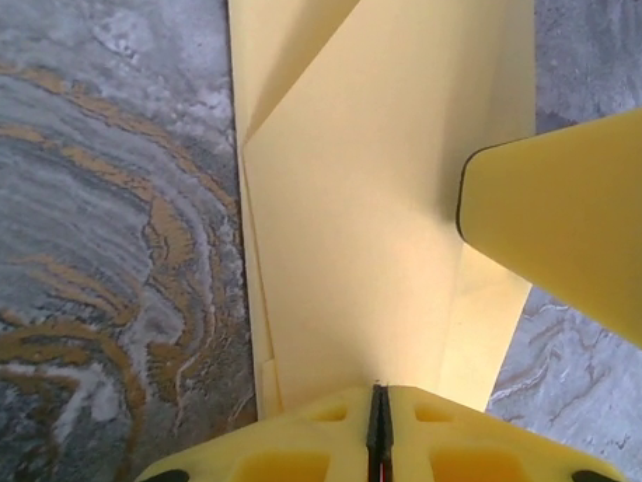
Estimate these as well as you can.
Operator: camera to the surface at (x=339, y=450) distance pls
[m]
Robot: 0.070 metres
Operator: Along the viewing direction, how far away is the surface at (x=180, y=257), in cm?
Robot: 8.0 centimetres
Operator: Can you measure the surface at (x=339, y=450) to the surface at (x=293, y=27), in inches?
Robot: 2.5 inches
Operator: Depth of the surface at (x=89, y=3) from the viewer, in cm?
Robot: 6.8 centimetres
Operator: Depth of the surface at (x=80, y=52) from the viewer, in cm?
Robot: 6.8 centimetres
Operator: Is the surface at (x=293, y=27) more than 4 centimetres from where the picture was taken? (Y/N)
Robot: Y
